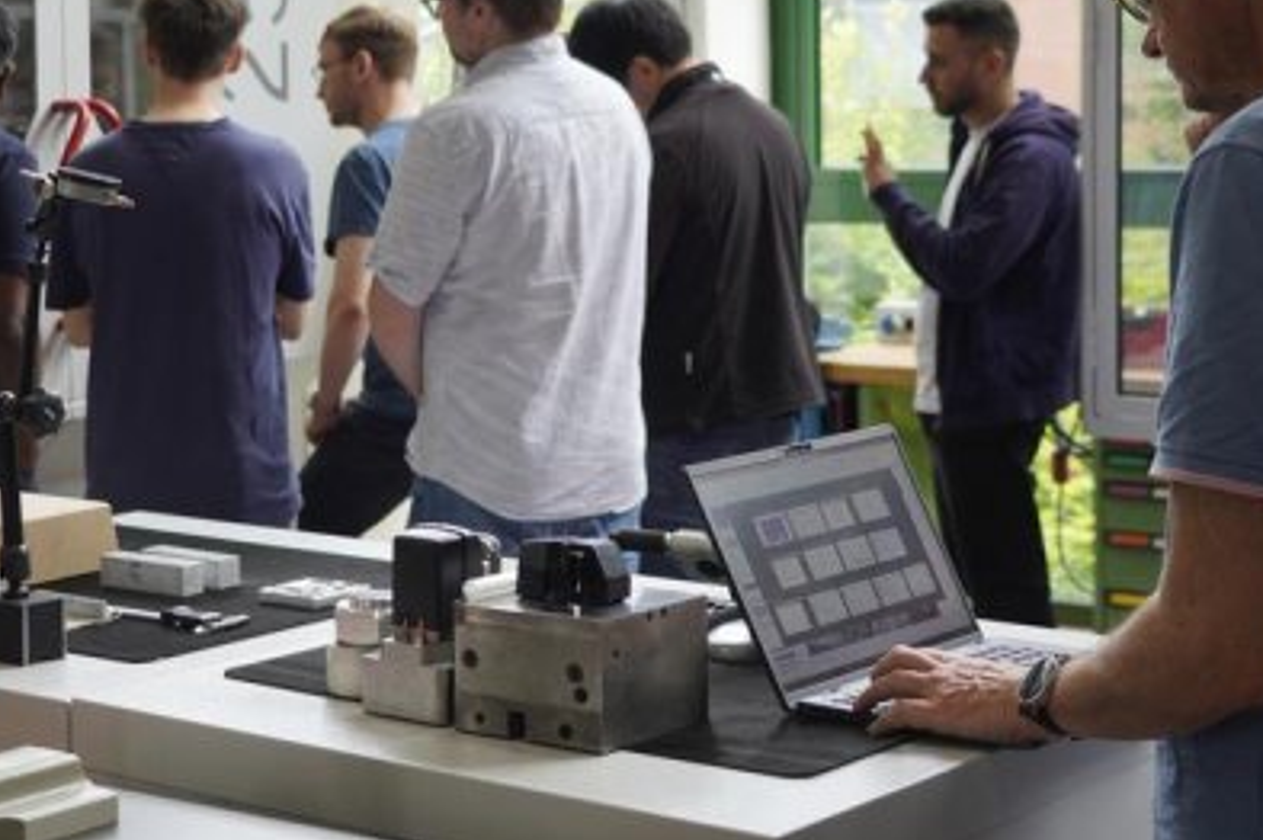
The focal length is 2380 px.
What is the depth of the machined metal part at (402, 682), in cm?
186.5
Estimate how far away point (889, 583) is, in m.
1.957
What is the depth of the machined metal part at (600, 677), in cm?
179.9
